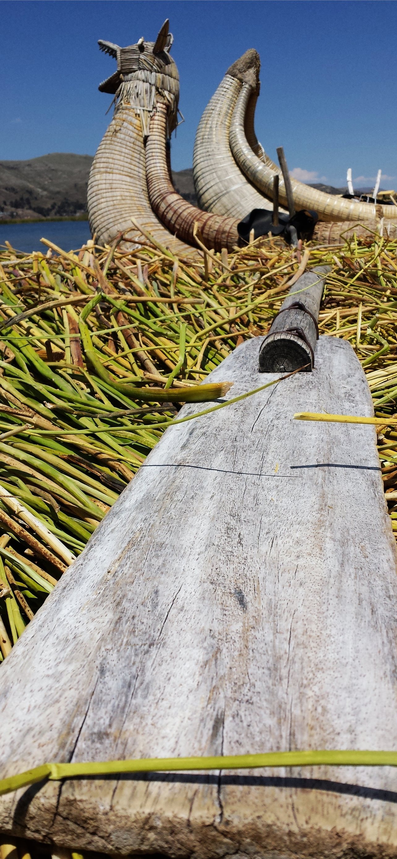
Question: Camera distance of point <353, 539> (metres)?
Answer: That's 1.74m.

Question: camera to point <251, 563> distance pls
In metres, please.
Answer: I'd say 1.71m.

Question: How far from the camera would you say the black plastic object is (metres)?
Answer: Estimated at 4.39m.

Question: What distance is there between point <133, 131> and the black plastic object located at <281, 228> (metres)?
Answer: roughly 2.64m

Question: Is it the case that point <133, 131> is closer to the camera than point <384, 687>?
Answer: no

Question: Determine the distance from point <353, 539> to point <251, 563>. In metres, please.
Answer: Approximately 0.30m.

